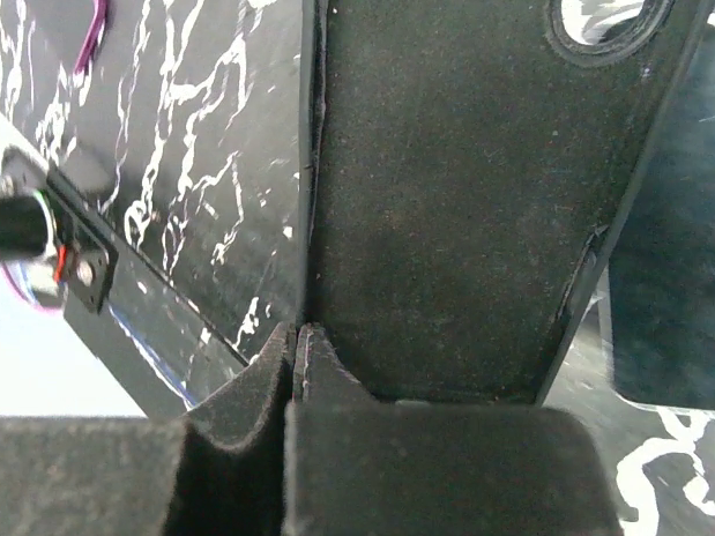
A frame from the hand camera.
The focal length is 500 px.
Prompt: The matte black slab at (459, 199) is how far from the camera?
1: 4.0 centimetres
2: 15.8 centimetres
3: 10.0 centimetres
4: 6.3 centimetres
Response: 2: 15.8 centimetres

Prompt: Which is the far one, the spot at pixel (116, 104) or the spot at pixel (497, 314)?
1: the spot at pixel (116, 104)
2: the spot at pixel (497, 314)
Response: 1: the spot at pixel (116, 104)

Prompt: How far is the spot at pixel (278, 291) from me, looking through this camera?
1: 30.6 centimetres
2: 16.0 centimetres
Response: 1: 30.6 centimetres

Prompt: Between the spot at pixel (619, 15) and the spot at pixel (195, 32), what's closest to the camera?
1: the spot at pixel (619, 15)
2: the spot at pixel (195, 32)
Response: 1: the spot at pixel (619, 15)

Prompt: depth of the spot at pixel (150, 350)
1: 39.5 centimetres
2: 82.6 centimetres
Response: 1: 39.5 centimetres

